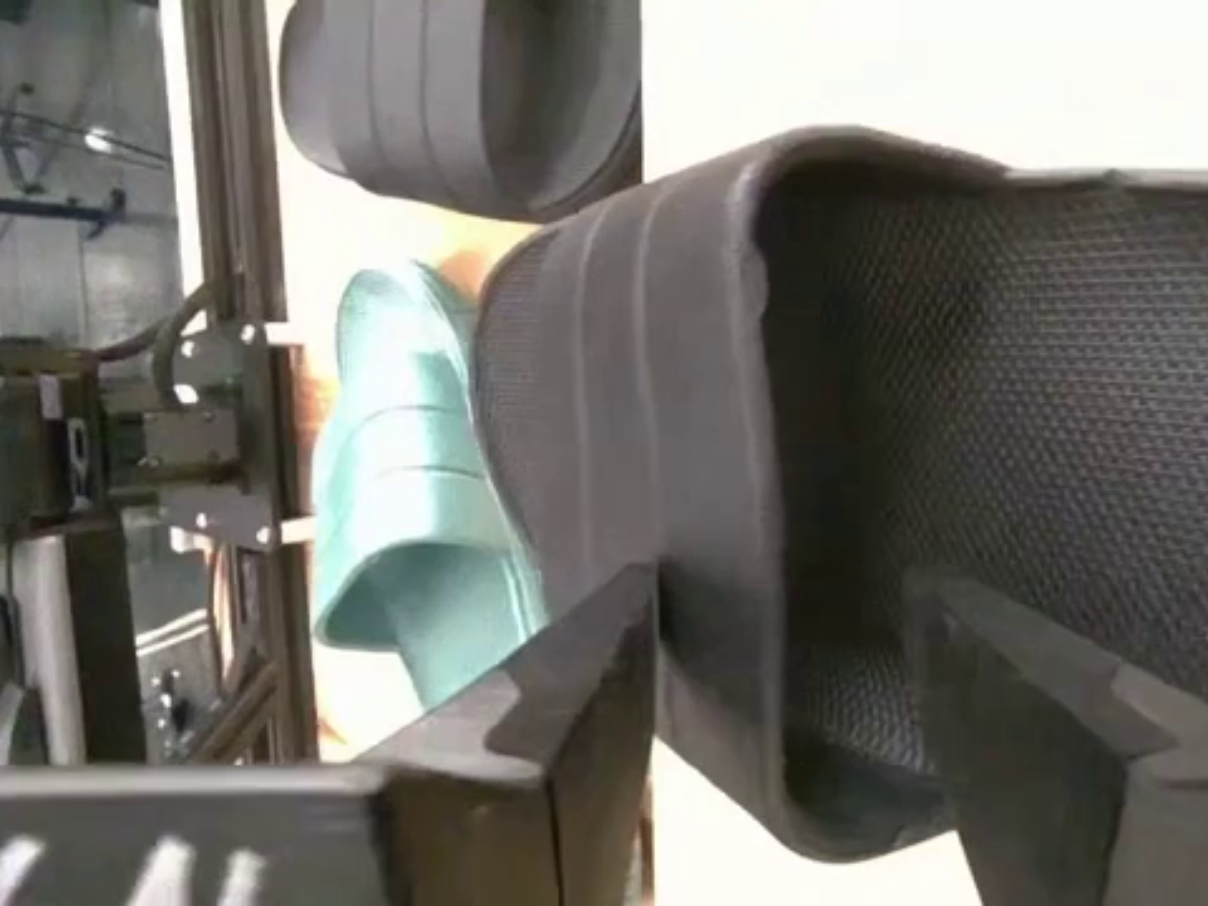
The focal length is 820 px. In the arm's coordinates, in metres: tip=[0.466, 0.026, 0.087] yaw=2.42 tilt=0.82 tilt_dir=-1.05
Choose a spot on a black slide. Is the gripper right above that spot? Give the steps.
Black slide: at (456, 99)
Where the gripper would land: (794, 592)
Gap right in the image ≈ -0.159 m
Gap up in the image ≈ 0.104 m
Image right, in the arm's axes = (cos(yaw), sin(yaw)) = (cos(2.42), sin(2.42)) = (-0.751, 0.661)
Image up, in the arm's axes = (-sin(yaw), cos(yaw)) = (-0.661, -0.751)
Move = gap right × image right + gap up × image up = -0.159 × (-0.751, 0.661) + 0.104 × (-0.661, -0.751) = (0.051, -0.183) m
New position = tip + move = (0.466, 0.026) + (0.051, -0.183) = (0.517, -0.157) m
Distance to move = √(0.051² + (-0.183)²) = 0.190 m
Lined up (within 0.02 m)? 0.190 ≥ 0.02, so no
